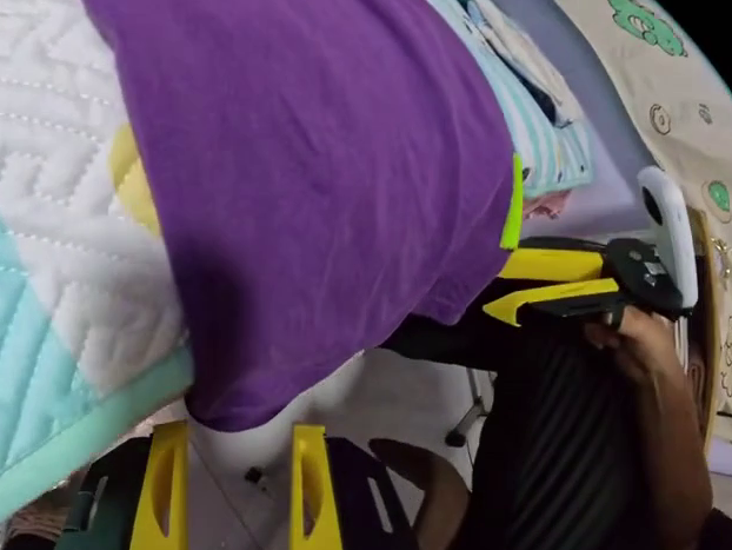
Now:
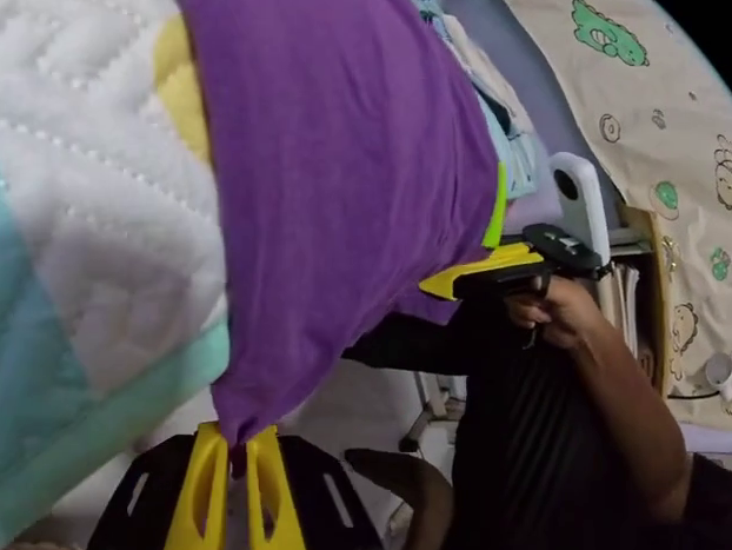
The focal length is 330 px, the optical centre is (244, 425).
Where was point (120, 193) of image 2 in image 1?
[101, 269]
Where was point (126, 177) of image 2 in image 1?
[104, 257]
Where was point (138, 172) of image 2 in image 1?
[112, 253]
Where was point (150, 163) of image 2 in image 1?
[119, 244]
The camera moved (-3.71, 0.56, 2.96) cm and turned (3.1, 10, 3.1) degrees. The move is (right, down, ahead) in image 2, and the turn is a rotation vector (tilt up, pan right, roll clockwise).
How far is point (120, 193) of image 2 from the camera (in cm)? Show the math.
Match in image 1: (101, 269)
Lens distortion: too large to triangulate
Depth: about 5.4 cm
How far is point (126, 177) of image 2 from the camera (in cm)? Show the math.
Match in image 1: (104, 257)
Lens distortion: too large to triangulate
Depth: about 5.3 cm
